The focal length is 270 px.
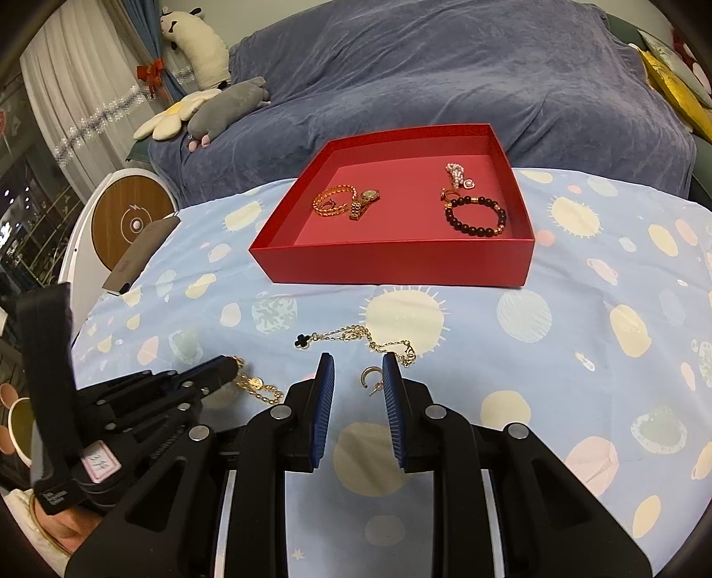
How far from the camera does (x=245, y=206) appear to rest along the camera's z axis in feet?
1.302

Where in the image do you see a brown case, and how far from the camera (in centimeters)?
(140, 251), 43.8 centimeters

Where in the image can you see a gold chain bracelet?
(258,385)

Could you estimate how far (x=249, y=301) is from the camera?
26.7cm

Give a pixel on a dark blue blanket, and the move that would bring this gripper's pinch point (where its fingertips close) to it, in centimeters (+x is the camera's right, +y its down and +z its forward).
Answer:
(445, 80), offset (27.5, -67.8, 50.2)

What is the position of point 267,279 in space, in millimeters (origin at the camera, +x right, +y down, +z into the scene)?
(-94, -10, 282)

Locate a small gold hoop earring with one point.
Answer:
(370,379)

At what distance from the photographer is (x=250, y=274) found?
295mm

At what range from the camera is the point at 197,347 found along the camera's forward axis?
0.248 metres

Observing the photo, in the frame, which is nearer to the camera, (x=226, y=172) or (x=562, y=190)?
(x=562, y=190)

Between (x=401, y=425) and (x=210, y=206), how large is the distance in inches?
21.41

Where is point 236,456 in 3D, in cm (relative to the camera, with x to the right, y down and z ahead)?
(-3.6, 5.0, 6.5)

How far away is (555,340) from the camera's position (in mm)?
159

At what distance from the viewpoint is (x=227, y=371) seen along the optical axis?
180 millimetres

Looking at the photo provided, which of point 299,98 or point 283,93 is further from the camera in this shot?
point 283,93

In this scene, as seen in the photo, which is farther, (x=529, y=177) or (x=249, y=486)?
(x=529, y=177)

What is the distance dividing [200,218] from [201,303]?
0.244 metres

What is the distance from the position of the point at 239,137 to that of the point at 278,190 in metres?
0.676

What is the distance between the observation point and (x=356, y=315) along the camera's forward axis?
22.1 cm

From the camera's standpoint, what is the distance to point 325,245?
21.0 centimetres

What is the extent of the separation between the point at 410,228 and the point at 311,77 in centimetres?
114.1
